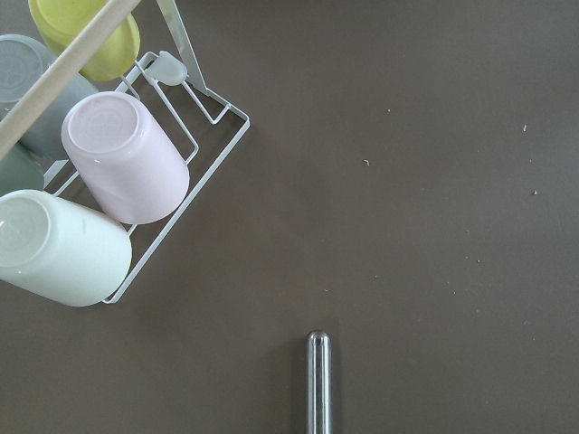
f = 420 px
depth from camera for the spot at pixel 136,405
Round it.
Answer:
0.39 m
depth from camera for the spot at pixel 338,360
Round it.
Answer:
0.40 m
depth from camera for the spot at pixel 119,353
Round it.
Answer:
0.40 m
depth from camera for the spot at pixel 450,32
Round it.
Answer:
0.47 m
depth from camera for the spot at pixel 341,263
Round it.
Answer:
0.42 m
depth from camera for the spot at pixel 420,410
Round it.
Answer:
0.40 m
